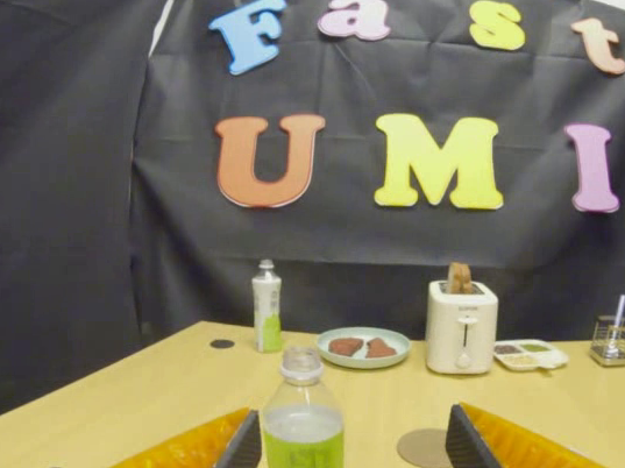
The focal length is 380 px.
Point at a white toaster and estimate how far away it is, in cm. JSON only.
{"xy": [463, 325], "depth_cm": 64.4}
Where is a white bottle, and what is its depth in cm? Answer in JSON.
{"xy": [265, 307], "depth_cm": 77.4}
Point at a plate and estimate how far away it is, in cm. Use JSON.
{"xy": [362, 347], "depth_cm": 80.4}
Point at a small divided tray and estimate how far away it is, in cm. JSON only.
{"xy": [531, 354], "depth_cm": 70.9}
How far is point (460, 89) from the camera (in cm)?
94.3
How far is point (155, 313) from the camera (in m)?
1.016
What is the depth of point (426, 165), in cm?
96.4
